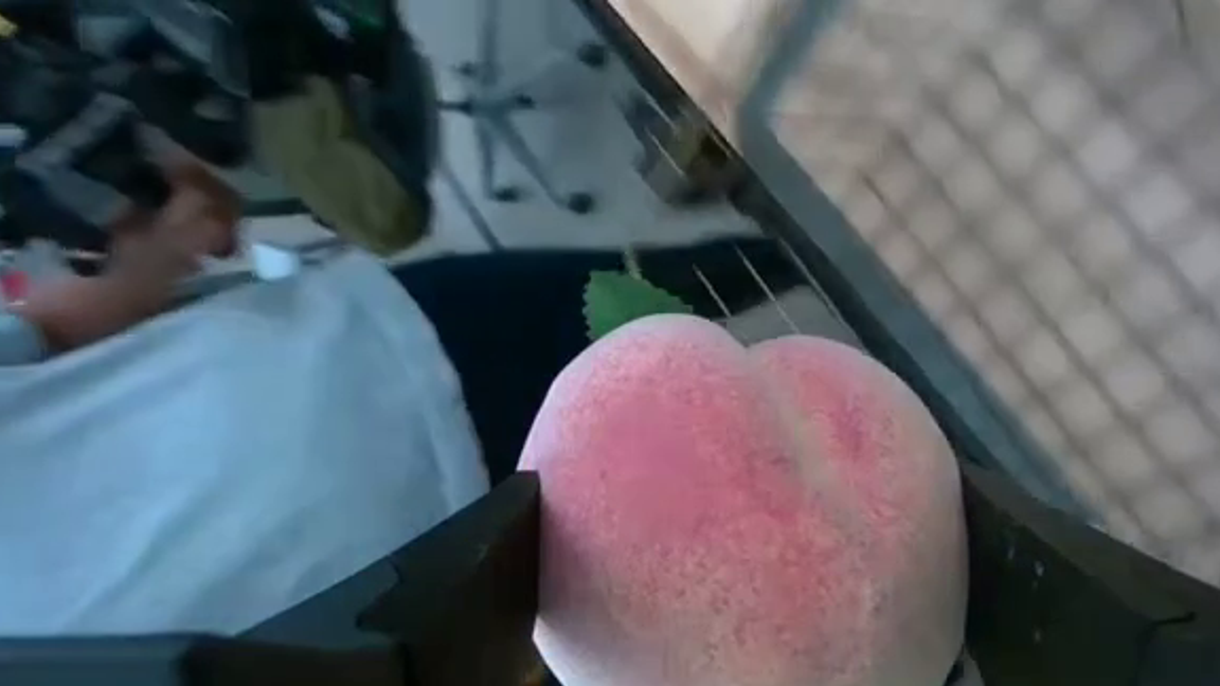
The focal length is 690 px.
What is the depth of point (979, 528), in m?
0.088
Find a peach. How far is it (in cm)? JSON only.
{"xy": [755, 538], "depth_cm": 8.9}
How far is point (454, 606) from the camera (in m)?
0.071
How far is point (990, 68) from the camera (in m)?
0.296
